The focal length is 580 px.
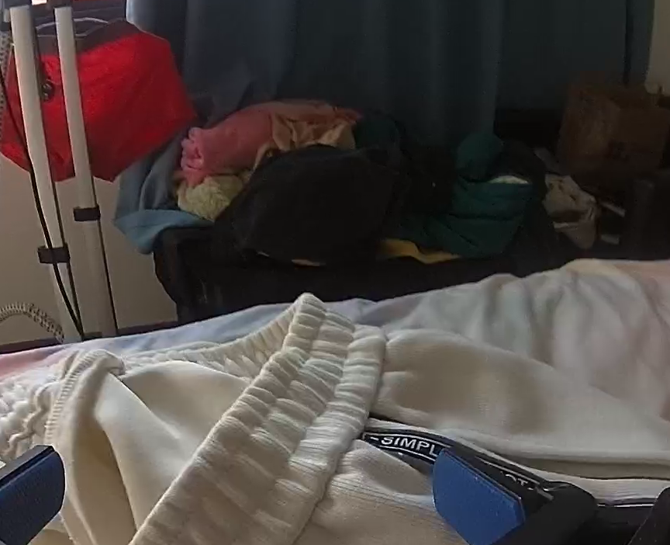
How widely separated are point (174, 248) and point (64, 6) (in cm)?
48.6

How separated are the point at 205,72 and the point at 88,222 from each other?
435 mm

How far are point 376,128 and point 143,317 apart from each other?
2.470 feet

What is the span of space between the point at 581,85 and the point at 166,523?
1612 millimetres

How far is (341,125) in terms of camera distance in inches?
41.37

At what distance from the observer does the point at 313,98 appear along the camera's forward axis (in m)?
1.350

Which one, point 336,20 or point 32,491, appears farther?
point 336,20

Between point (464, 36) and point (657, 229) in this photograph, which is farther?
point (464, 36)

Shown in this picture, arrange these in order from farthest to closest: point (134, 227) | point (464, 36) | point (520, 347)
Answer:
point (464, 36) > point (134, 227) > point (520, 347)

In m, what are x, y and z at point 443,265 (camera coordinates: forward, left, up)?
(1.006, -0.191, 0.014)

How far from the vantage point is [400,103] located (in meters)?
1.423

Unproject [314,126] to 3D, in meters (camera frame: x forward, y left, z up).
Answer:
(1.140, 0.037, 0.294)

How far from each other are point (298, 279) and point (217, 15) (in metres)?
0.653

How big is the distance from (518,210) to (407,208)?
0.216 m

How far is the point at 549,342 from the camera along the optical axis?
426 millimetres

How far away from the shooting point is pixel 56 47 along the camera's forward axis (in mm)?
900

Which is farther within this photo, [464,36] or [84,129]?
[464,36]

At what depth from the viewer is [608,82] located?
1.444m

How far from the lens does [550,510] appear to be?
89 millimetres

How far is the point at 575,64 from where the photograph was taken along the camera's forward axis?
5.047 ft

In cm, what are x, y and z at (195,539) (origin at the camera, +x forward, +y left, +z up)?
(14.4, 3.7, -7.4)

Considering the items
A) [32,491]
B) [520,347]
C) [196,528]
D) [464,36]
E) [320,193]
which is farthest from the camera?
[464,36]

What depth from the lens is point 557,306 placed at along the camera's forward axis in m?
0.482
